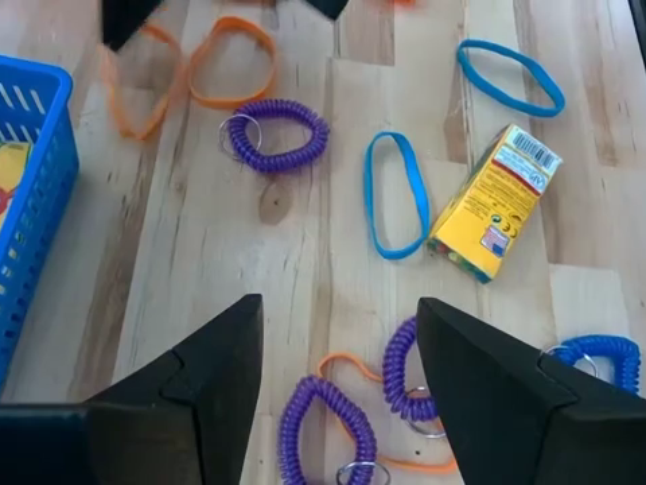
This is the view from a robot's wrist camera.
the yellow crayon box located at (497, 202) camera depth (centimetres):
24.0
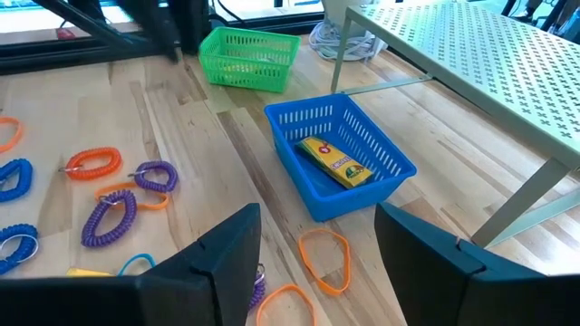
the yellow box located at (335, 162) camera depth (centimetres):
34.7
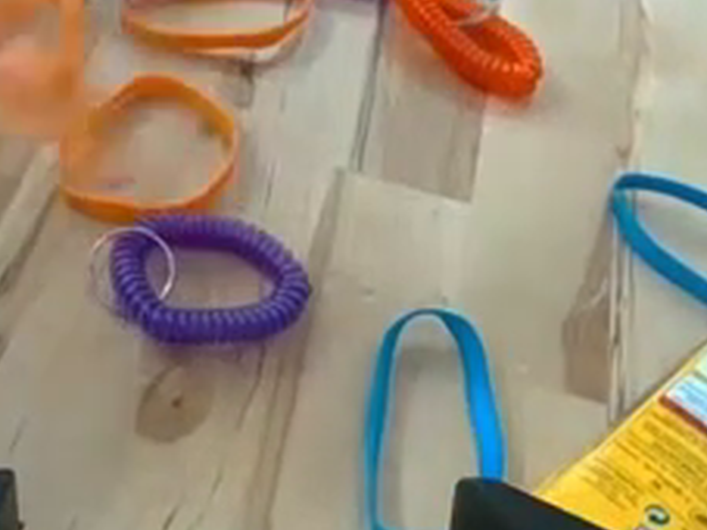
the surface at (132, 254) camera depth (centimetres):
27.4
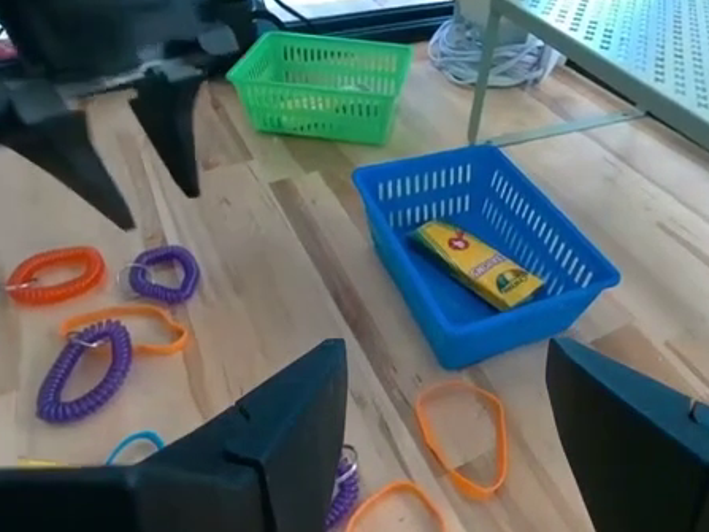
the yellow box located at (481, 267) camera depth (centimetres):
33.8
